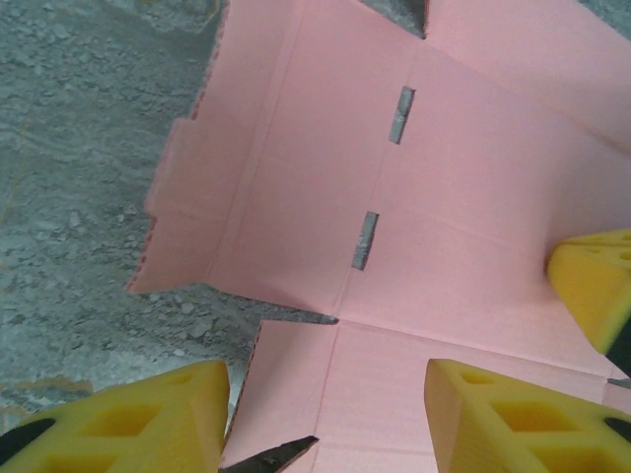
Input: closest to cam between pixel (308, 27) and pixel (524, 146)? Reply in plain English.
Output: Of pixel (308, 27) and pixel (524, 146), the one in front from the camera's view is pixel (308, 27).
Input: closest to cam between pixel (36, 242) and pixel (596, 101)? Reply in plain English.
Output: Of pixel (36, 242) and pixel (596, 101), the one in front from the camera's view is pixel (36, 242).
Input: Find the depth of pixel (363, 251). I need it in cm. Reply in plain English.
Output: The z-distance from the camera to pixel (363, 251) is 13.3 cm.
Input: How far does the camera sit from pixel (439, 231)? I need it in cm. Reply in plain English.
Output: The z-distance from the camera to pixel (439, 231) is 14.4 cm.
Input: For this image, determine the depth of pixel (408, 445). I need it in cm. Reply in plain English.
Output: The range from the camera to pixel (408, 445) is 14.6 cm.
